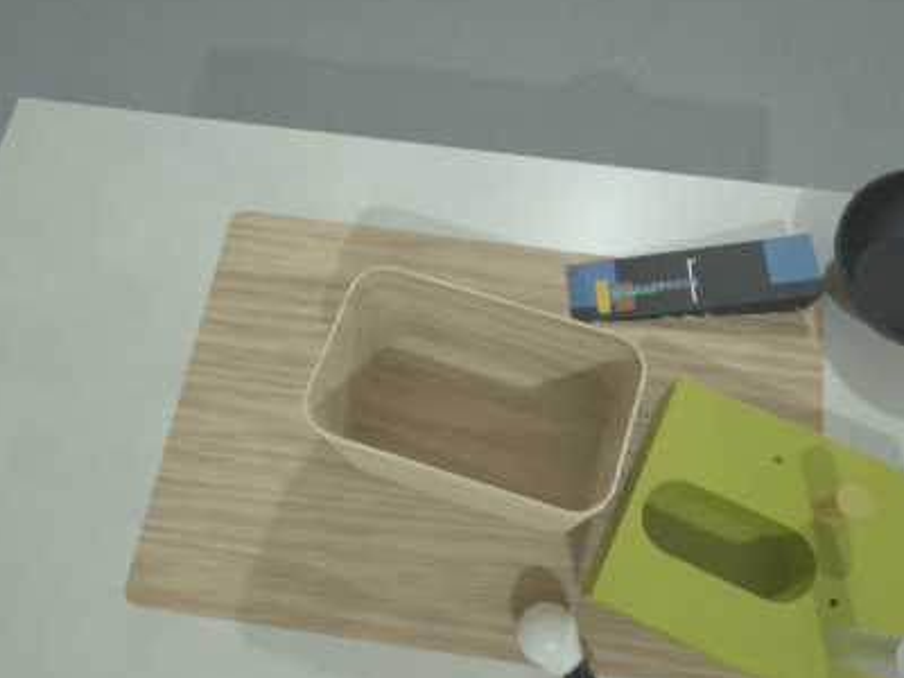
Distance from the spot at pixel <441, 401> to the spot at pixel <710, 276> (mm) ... 186
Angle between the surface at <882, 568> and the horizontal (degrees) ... 0
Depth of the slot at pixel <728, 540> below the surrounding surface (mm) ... 36
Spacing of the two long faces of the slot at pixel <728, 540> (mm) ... 40
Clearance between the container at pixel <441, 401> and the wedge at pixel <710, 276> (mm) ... 39
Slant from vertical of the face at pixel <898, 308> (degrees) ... 90
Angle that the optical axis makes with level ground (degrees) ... 68
